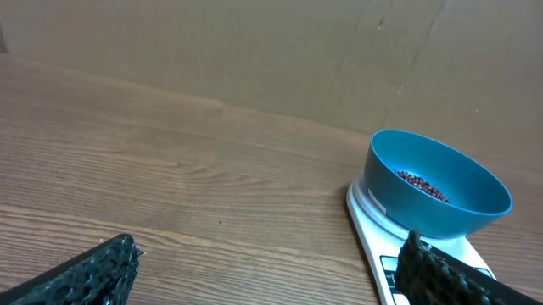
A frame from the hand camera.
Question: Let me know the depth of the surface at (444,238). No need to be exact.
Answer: 309 mm.

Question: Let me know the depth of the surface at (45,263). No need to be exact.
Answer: 233 mm.

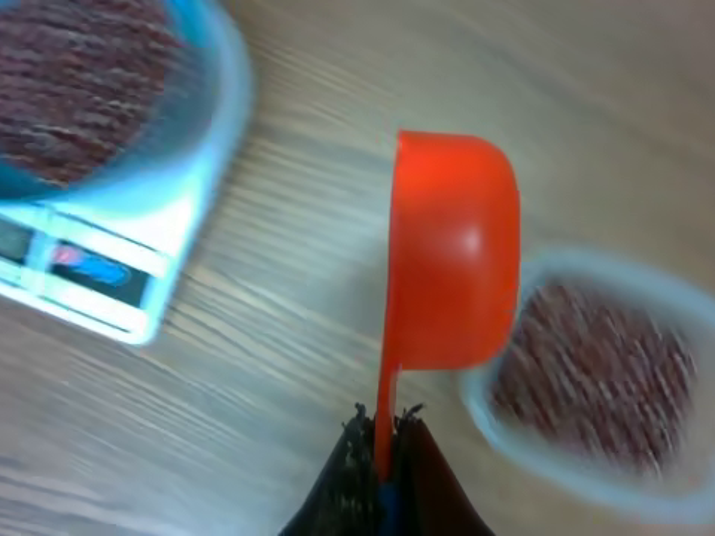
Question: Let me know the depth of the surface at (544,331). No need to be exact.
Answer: 284 mm.

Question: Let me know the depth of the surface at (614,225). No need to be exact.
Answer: 317 mm.

